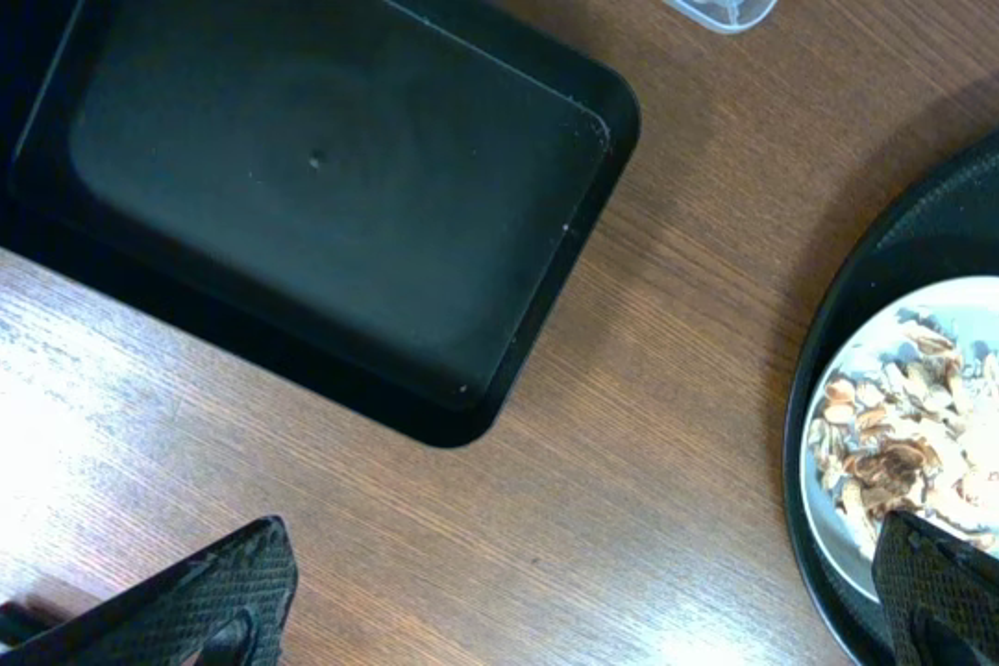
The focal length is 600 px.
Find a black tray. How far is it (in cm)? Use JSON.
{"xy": [339, 160], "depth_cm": 29.2}
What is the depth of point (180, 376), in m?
0.302
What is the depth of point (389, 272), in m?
0.301
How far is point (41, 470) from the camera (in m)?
0.302
